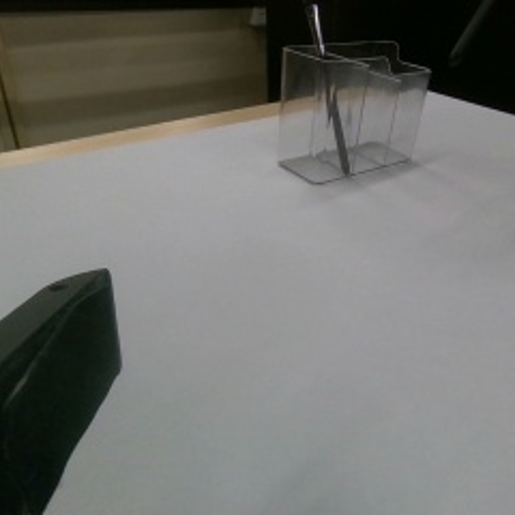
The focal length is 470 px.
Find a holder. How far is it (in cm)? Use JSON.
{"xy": [355, 91], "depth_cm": 36.6}
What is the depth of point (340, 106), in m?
0.37
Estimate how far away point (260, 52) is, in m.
1.76
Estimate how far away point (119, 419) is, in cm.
19.2
